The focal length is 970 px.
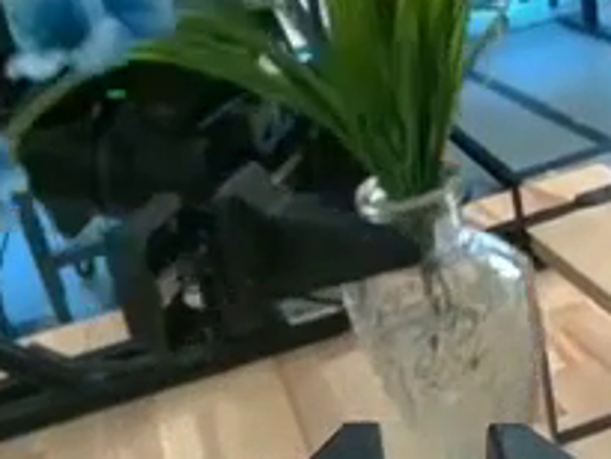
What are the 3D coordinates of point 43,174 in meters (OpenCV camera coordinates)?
(-0.120, -0.025, 0.458)

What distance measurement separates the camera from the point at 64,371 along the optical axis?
76.2 centimetres

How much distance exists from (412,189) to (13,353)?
1.538ft

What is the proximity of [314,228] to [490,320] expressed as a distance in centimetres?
8.2

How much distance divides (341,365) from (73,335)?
29.3 cm

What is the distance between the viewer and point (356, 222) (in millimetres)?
372

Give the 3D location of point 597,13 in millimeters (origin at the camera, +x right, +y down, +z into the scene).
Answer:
(1471, -1079, 4873)

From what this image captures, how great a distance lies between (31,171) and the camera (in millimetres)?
458

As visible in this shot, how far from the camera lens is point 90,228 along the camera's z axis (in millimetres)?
469

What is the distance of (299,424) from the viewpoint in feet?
2.235

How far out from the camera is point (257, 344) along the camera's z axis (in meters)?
0.793

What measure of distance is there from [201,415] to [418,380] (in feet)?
1.157

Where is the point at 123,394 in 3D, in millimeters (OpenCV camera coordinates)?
(-144, 133, 777)

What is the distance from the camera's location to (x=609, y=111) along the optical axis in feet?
11.874

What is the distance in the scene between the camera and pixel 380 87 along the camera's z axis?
35.2 cm

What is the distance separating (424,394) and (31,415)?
45.2 cm

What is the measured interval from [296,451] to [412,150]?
0.348 meters

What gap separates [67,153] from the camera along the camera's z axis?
0.445 meters
